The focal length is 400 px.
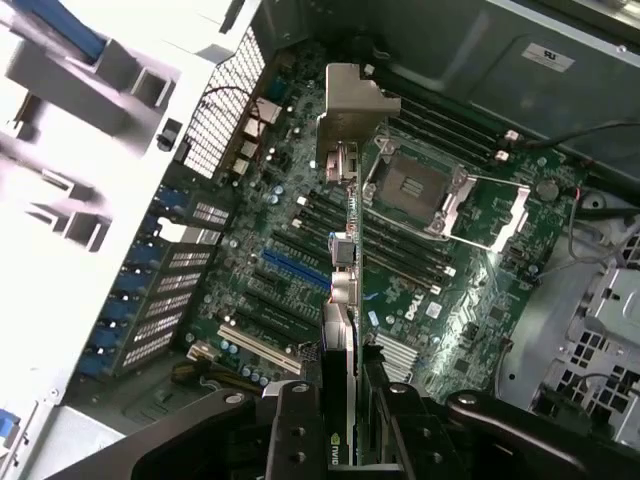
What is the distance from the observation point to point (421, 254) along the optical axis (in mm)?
367

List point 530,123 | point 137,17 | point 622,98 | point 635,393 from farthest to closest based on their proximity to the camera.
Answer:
point 137,17
point 530,123
point 635,393
point 622,98

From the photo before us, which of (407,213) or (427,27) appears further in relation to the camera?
(407,213)

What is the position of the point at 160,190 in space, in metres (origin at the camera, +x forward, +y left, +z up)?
(0.254, 0.102, 0.035)

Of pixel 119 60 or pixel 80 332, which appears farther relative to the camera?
pixel 119 60

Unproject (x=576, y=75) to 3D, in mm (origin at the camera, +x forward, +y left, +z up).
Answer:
(264, -175, 115)

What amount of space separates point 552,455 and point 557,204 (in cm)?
34.2

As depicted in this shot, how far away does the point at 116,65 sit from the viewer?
378mm

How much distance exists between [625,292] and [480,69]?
0.657 feet

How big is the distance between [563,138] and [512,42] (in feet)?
0.32

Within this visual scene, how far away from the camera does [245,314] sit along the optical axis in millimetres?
368

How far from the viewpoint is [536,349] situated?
0.38 meters

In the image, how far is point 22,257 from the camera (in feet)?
1.32

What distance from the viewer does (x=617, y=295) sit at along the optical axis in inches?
11.19

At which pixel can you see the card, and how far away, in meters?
(340, 301), 0.157 meters

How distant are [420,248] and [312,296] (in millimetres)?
110

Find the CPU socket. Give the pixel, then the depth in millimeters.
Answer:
[412,186], 370 millimeters

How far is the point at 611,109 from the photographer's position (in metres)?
0.28

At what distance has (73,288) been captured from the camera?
0.40 meters
